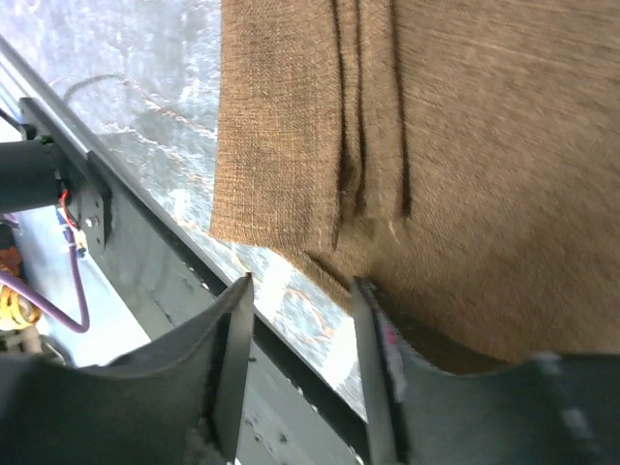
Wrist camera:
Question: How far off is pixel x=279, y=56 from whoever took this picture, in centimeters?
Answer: 13.7 cm

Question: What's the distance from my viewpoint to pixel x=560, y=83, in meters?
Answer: 0.093 m

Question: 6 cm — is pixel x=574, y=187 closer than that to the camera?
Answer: No

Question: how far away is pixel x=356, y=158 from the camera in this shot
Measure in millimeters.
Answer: 134 mm

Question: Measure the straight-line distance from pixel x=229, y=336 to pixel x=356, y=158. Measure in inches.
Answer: 2.9 in

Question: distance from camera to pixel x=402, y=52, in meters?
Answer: 0.117 m

